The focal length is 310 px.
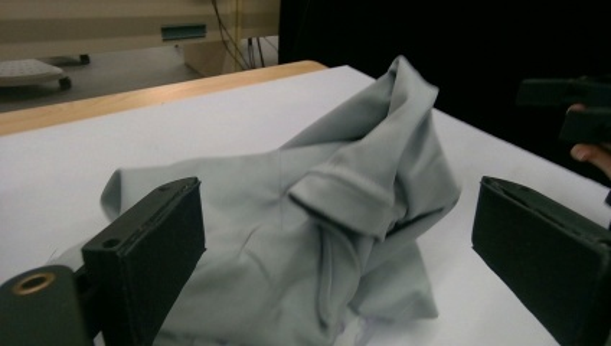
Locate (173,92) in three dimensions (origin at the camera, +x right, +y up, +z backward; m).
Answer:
(-0.204, 0.124, -0.480)

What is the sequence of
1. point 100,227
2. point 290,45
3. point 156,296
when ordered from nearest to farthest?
point 156,296 < point 100,227 < point 290,45

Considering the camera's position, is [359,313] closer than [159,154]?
Yes

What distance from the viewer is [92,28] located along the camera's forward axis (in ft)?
4.03

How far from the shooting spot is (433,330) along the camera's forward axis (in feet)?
0.76

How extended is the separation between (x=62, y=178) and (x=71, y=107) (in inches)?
7.35

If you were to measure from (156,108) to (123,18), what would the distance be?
1.14 metres

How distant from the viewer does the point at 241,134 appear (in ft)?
1.32

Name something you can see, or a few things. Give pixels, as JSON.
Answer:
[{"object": "cloth", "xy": [339, 179]}]

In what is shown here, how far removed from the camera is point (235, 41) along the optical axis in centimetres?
154.2

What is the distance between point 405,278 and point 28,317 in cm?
22.8

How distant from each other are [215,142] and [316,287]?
0.786 ft

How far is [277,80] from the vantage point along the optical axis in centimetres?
56.0

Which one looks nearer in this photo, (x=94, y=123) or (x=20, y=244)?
(x=20, y=244)

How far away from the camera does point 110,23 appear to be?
1.25m

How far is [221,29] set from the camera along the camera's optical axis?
4.852 ft

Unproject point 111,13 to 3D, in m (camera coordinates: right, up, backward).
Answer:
(-0.772, 0.634, -1.233)

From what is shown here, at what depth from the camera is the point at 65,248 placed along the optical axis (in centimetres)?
24.1
